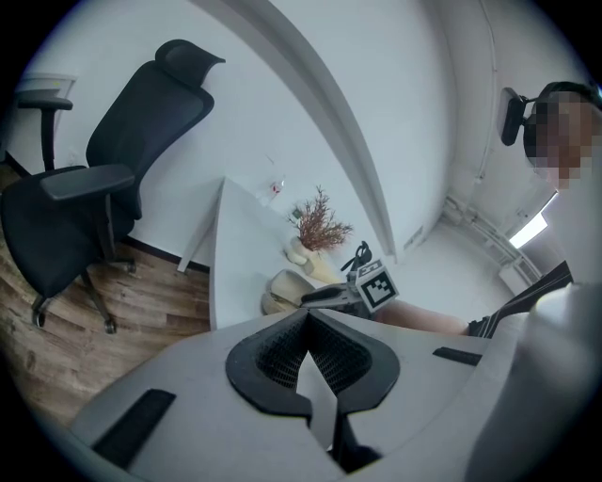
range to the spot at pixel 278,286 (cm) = 31
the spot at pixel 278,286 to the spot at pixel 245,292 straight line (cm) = 8
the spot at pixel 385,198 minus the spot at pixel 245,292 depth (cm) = 91
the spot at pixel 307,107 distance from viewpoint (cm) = 62
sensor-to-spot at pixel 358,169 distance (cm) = 104
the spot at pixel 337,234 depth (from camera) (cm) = 51
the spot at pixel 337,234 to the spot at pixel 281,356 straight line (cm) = 47
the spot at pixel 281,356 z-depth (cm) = 7
